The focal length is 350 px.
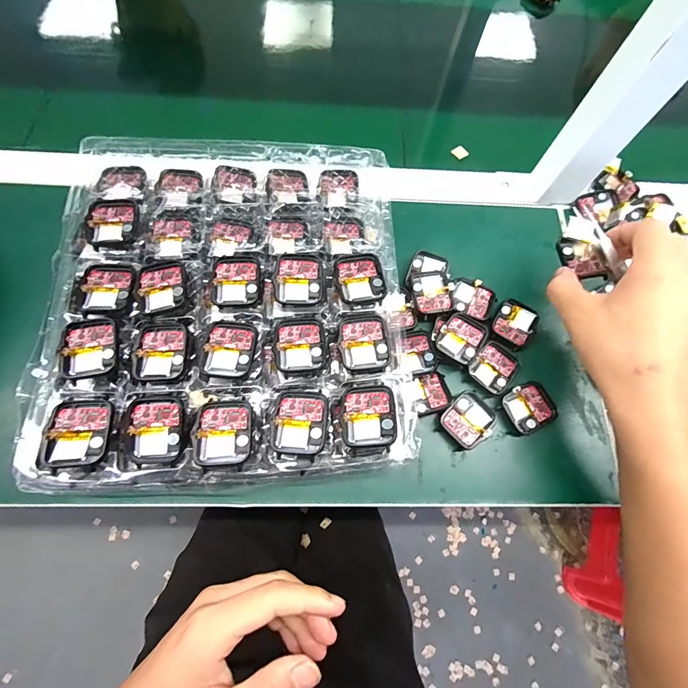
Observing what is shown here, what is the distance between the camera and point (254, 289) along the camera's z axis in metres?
0.276

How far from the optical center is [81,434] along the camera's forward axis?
0.233 meters

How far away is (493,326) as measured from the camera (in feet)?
1.078

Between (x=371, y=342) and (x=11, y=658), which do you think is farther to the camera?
(x=11, y=658)

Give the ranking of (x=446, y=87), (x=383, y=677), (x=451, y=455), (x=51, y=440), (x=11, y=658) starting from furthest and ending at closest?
(x=11, y=658) → (x=446, y=87) → (x=383, y=677) → (x=451, y=455) → (x=51, y=440)

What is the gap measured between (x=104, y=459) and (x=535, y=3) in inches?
30.15

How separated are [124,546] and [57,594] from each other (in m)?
0.172

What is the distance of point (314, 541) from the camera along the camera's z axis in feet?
1.719

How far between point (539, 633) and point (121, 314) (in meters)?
1.160

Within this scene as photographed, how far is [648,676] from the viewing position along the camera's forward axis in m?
0.234

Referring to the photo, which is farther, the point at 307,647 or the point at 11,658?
the point at 11,658

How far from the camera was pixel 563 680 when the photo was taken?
2.763 feet

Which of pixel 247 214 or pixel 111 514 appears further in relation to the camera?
pixel 111 514

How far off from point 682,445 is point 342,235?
0.281 metres

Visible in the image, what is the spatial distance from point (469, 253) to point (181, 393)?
0.294 metres

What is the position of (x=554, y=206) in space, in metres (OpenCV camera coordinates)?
(0.225, -0.147, 0.381)

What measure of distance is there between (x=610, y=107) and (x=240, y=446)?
389mm

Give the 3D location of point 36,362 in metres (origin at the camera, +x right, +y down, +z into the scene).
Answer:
(-0.218, 0.013, 0.249)

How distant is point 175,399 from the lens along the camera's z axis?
242 mm

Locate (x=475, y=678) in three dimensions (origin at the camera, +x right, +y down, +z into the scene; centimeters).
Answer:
(30.9, 79.1, 83.1)

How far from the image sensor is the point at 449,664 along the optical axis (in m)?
0.836

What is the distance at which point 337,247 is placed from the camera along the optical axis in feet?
1.002

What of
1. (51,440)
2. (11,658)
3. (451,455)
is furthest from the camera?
(11,658)
